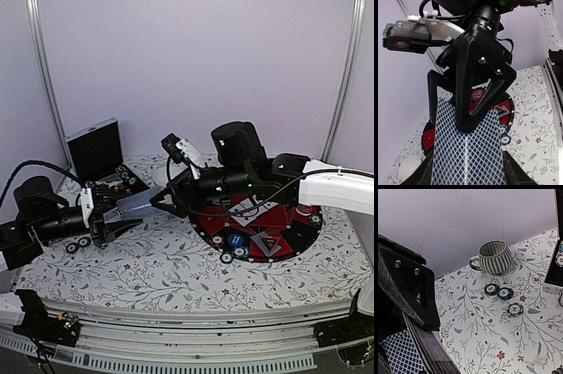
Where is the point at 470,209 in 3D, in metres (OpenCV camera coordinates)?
(-0.004, -0.246, 0.568)

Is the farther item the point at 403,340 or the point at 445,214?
the point at 445,214

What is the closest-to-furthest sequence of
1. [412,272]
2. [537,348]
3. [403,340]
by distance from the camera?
[403,340] → [412,272] → [537,348]

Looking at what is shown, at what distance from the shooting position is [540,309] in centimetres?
41.1

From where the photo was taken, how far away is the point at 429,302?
5.33 inches

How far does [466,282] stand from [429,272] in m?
0.398

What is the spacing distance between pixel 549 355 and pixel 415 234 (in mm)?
540

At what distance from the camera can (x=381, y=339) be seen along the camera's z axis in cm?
14.3

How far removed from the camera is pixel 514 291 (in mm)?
478

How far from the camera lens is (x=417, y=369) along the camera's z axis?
3.86 inches

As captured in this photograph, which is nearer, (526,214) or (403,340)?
(403,340)

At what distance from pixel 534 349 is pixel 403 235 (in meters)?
0.528

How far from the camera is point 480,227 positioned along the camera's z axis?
0.621 meters

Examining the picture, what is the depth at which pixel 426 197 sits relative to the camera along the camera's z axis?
1.663ft

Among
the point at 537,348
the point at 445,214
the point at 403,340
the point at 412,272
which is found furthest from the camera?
the point at 445,214

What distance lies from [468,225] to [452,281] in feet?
0.675

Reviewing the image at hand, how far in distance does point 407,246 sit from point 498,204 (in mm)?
349

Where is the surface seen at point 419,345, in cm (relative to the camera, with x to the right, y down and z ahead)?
(-2.9, 3.5, 9.0)

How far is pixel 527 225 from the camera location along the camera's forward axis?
65.7cm

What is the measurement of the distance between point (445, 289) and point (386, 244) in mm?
430

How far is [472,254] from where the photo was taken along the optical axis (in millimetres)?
684

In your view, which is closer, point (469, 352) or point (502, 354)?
point (502, 354)

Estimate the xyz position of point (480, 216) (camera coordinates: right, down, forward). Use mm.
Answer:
(31, -229, 593)
